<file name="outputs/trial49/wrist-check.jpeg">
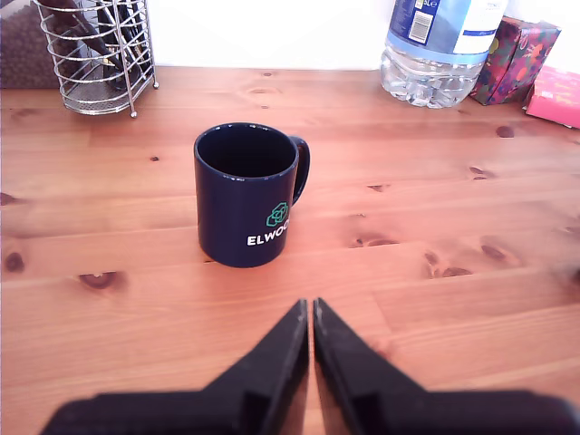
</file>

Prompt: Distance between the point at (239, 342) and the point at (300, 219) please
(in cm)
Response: ~14.9 centimeters

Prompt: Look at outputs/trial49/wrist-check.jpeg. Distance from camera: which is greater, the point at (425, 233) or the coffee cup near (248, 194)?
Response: The point at (425, 233)

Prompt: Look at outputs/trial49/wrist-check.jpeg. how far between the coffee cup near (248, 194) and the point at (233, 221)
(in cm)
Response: ~3.0 centimeters

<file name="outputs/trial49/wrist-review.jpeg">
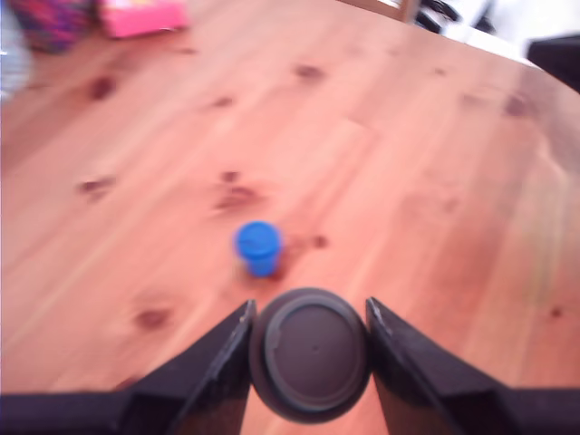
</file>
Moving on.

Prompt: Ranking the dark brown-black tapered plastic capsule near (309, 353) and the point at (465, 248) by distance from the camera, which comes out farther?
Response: The point at (465, 248)

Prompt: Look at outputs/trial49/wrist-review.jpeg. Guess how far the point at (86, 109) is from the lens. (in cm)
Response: ~43.4 centimeters

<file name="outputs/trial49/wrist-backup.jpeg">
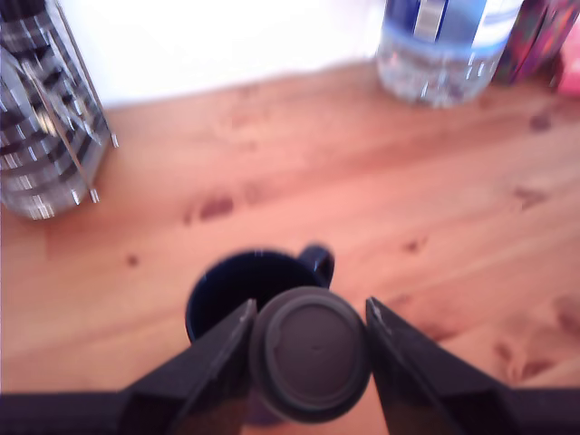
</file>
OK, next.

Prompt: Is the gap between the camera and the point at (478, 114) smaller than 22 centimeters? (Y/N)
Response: N

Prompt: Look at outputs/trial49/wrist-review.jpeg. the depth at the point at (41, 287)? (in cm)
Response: ~32.3 centimeters

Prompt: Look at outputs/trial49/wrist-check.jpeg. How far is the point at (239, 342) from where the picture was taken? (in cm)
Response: ~30.0 centimeters

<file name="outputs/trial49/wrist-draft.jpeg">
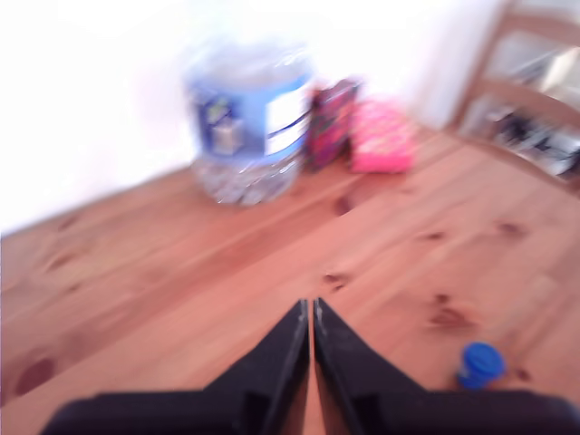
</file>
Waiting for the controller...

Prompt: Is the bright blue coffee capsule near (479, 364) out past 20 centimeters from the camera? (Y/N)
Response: Y

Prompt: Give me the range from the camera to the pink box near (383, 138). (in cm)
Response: ~66.5 centimeters

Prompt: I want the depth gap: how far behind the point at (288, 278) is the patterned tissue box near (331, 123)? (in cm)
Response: ~11.5 centimeters

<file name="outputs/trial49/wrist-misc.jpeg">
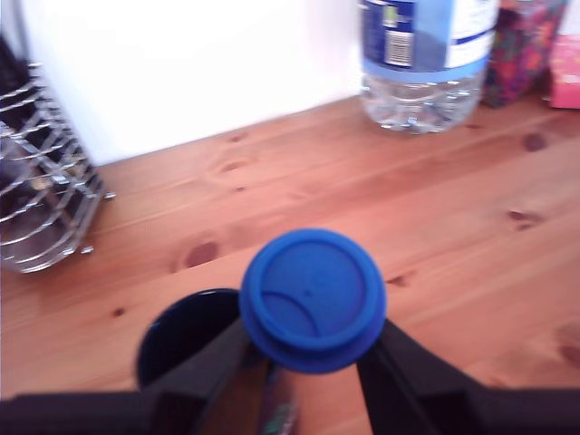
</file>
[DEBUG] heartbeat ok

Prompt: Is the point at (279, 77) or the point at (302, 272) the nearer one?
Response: The point at (302, 272)

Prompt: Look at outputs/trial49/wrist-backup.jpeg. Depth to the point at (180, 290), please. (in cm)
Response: ~34.3 centimeters

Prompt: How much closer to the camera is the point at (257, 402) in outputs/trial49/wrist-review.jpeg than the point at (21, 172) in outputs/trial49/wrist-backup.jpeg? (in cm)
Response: 8.0 centimeters

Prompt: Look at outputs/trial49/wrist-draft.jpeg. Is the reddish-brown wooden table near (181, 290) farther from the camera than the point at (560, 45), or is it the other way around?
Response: The point at (560, 45)

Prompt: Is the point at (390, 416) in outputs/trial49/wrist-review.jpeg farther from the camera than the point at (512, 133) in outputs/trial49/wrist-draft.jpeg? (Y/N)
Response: N

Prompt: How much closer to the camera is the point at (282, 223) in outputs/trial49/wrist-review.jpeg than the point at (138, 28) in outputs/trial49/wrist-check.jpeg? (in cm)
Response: 16.5 centimeters

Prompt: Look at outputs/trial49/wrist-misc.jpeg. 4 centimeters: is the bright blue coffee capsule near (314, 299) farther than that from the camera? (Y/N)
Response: Y

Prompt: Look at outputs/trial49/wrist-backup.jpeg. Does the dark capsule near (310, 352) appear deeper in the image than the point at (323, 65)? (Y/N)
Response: N

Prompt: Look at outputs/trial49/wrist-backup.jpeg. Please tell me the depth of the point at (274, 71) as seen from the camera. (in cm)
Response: ~57.5 centimeters

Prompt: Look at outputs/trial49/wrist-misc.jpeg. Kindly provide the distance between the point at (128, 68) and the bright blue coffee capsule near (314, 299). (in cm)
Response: ~47.9 centimeters

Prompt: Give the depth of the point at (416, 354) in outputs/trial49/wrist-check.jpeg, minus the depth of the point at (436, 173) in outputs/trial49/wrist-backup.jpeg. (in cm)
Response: -13.7 centimeters

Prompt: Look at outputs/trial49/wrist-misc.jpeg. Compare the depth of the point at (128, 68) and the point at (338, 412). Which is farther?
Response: The point at (128, 68)

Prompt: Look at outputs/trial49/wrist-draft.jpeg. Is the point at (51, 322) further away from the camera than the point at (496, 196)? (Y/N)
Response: N

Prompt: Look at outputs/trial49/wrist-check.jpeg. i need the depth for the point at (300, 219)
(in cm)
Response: ~40.9 centimeters

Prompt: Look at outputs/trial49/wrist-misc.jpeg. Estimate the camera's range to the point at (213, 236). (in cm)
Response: ~42.9 centimeters

